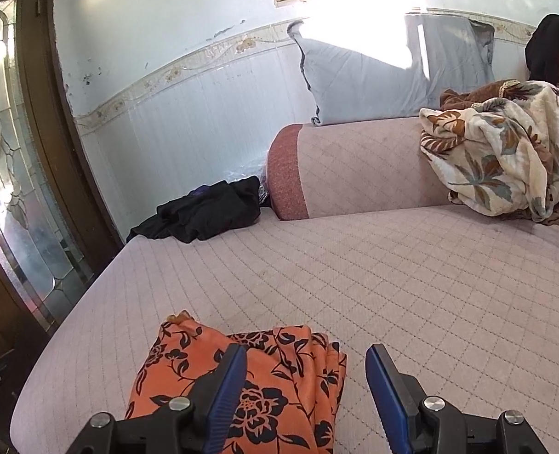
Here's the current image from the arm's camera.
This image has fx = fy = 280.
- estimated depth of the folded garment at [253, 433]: 20 cm
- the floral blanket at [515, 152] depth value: 40 cm
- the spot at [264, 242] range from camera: 59 cm
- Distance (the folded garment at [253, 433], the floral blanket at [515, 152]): 62 cm
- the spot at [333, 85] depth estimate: 72 cm
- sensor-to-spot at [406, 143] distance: 57 cm
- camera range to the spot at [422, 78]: 66 cm
